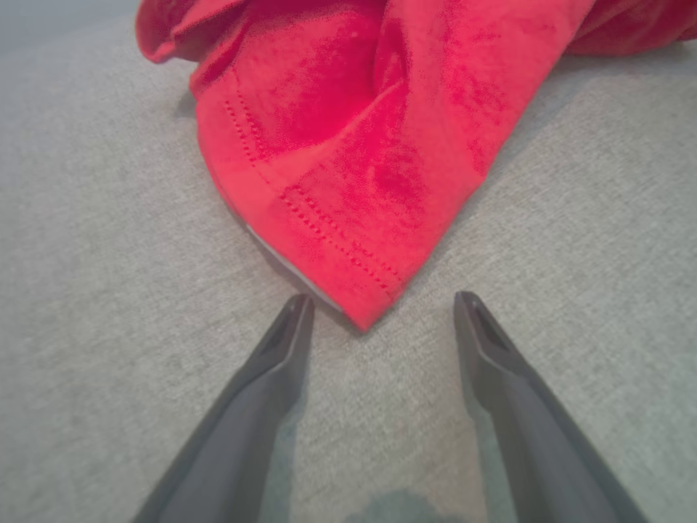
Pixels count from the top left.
How far back from the lens is the surface at <639, 276>, in meters? A rough figure will do. Answer in JSON. -> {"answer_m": 0.11}
How far back from the lens is the surface at <117, 398>, in meters? A rough figure will do. Answer in JSON. -> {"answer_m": 0.10}
How far back from the lens is the surface at <533, 73>, in meters? A rough figure will do. Answer in JSON. -> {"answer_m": 0.11}
How far back from the lens is the surface at <61, 244>, in meters? A rough figure will do. Answer in JSON. -> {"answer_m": 0.12}
